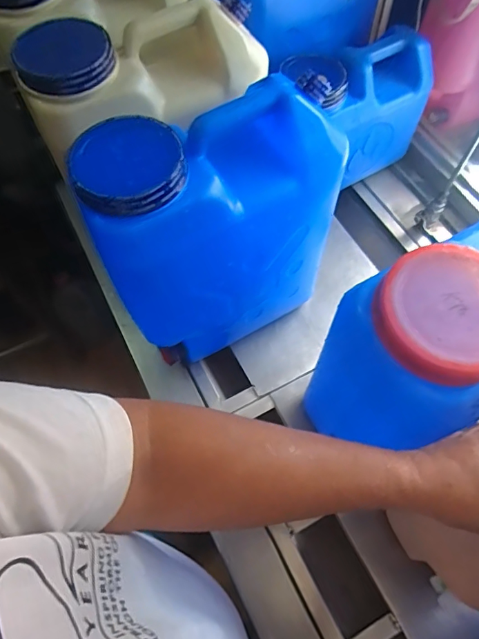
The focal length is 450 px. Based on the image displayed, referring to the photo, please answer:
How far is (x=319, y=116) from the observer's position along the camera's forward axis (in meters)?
0.52

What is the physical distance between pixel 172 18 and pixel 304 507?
0.59 m

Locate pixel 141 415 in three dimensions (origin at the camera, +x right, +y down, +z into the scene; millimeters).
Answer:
(-68, 67, 315)

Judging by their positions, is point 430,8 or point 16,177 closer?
point 430,8

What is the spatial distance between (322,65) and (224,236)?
45.4 cm

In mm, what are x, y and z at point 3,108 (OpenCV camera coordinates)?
(-553, -494, 1056)

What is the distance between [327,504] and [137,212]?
0.32 meters

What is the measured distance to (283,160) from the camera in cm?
52.6

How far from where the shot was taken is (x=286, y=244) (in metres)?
0.59

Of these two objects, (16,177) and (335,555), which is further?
(16,177)

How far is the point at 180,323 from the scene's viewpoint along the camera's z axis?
2.084 feet

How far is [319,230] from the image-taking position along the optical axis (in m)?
0.63

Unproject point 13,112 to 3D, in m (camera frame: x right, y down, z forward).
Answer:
(-0.527, -0.482, 1.051)

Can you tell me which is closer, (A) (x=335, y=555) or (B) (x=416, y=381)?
(B) (x=416, y=381)

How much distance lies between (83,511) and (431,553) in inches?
20.56

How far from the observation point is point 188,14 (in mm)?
579

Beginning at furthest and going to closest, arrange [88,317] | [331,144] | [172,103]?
[88,317], [172,103], [331,144]

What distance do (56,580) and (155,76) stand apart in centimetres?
60.0

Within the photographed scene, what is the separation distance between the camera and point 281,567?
2.314 ft

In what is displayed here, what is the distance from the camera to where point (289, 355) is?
2.690 feet

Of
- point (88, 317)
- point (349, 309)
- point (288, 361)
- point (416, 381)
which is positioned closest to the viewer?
point (416, 381)

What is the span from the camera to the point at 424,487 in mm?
338

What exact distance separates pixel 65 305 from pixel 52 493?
1185 mm
